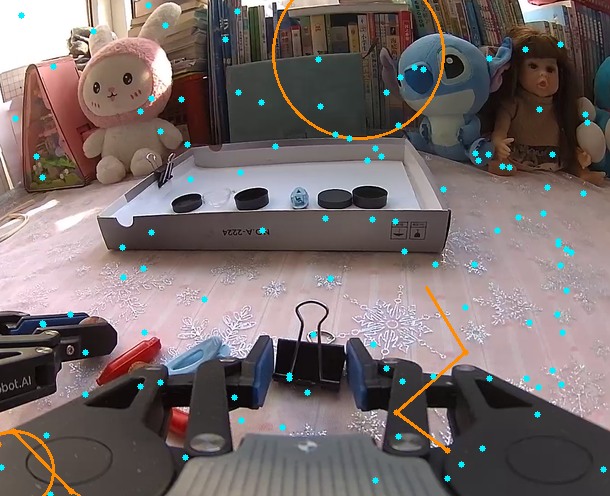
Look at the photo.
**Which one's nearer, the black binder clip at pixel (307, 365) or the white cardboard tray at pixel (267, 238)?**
the black binder clip

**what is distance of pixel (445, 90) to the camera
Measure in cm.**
38.4 centimetres

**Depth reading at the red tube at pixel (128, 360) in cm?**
16.4 centimetres

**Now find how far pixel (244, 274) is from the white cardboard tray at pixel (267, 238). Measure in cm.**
3.3 centimetres

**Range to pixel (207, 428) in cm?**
6.0 centimetres

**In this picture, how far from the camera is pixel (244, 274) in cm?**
24.3 centimetres

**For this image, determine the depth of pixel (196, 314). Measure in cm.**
21.0 centimetres

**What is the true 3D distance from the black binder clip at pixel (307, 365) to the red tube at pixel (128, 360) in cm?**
9.9 centimetres

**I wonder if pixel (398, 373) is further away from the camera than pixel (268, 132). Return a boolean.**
false

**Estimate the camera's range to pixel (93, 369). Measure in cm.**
16.9 centimetres

